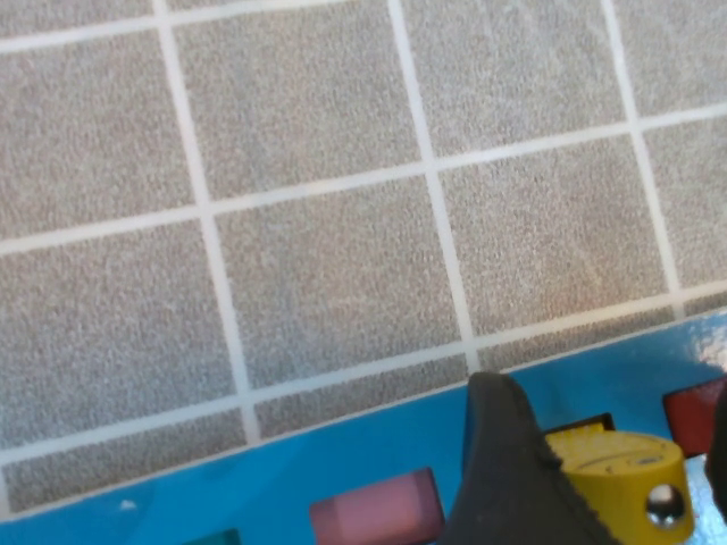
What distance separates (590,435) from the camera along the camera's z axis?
13.4 cm

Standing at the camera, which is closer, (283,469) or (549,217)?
(283,469)

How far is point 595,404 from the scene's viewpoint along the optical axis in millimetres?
142

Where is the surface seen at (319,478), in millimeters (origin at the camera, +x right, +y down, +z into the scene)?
(-9, 39, 134)

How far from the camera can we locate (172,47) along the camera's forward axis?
146mm

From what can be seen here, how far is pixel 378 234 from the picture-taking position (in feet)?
0.486

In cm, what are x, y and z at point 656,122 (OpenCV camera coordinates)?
(6.7, -3.6, 16.0)

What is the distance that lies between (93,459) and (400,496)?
60 mm

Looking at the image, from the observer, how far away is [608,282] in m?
0.154

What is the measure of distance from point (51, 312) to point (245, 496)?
0.053 metres

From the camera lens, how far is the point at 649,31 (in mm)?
162

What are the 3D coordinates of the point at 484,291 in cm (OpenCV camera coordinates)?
(2.6, 0.3, 15.0)

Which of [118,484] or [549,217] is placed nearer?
[118,484]

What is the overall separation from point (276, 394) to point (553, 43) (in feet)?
0.328

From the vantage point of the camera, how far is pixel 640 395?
143mm

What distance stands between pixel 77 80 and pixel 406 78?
68mm

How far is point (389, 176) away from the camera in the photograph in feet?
0.491

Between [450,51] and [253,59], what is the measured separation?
43mm

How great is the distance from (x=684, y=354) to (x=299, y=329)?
80 mm

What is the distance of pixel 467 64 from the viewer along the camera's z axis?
155 millimetres
